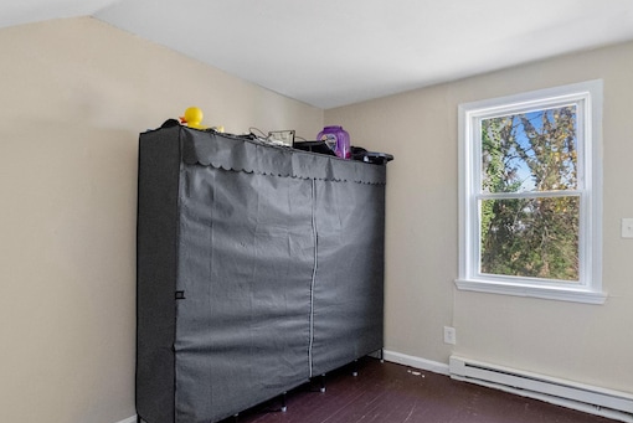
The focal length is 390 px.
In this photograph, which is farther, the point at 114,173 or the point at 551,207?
the point at 551,207

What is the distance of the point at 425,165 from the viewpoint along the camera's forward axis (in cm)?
319

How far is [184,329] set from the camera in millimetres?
1944

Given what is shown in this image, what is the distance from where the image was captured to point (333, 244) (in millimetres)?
2853

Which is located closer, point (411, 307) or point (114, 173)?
point (114, 173)

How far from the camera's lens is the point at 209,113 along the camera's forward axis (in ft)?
8.65

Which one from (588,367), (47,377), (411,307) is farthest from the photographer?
(411,307)

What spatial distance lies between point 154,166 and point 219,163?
35cm

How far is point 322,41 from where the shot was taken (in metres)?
2.31

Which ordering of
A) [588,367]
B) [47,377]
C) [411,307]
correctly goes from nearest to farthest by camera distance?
[47,377], [588,367], [411,307]

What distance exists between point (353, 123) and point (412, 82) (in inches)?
28.4

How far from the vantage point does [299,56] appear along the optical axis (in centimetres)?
253

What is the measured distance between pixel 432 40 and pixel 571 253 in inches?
66.3

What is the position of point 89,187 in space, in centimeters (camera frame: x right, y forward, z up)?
(-119, 201, 12)

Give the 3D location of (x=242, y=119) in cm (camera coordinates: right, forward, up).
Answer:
(-56, 290, 69)

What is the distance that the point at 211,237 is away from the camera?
2059mm

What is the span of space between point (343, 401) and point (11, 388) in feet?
6.11

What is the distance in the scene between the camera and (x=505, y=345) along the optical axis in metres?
2.82

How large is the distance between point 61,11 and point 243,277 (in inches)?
63.2

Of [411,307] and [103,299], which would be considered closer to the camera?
[103,299]

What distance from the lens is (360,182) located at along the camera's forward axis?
10.2 ft

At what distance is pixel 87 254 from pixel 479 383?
2.73 metres

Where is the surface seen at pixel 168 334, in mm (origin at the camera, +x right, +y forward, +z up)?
(-748, 1950, -617)
